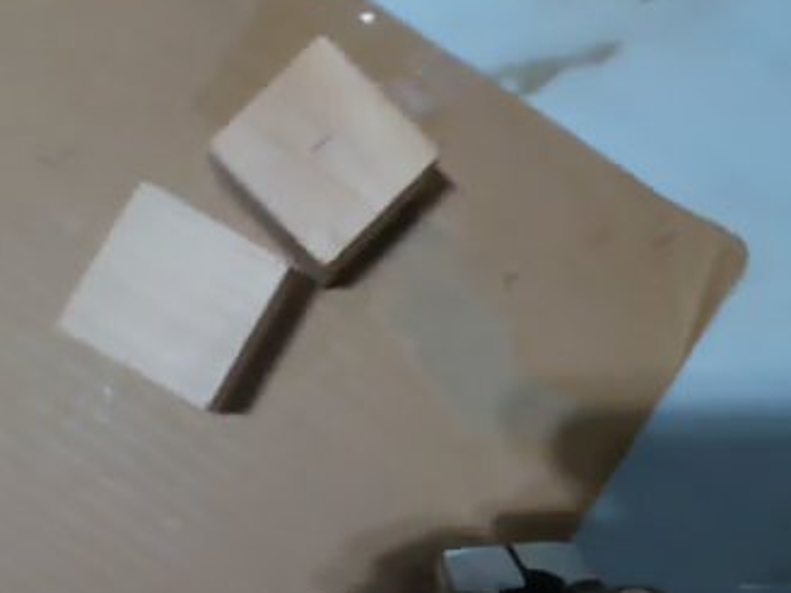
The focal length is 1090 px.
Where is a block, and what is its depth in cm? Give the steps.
Position in the image: (324, 155)
Endpoints: (258, 96), (384, 223)
Size in pixels = √((384 − 258)² + (223 − 96)²) = 179 px
Real size ≈ 5.2 cm
Depth = focal length × real size / size in pixels = 1090 × 5.2 / 179 = 31.7 cm
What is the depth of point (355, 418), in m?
0.357
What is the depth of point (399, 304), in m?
0.361
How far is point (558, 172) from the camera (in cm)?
36.5
